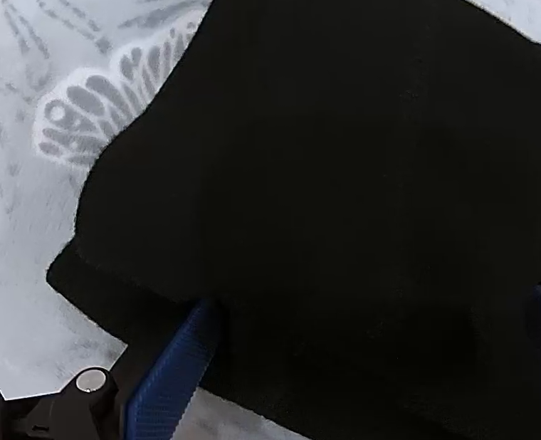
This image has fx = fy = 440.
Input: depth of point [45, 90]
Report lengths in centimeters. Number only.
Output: 15.1
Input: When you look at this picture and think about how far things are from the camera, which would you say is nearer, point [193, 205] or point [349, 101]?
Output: point [193, 205]
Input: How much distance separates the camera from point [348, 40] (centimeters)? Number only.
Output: 15.7
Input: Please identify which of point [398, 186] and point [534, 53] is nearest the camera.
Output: point [398, 186]
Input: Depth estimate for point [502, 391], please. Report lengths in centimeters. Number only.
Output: 12.7
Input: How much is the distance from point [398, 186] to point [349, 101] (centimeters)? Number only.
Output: 3.6
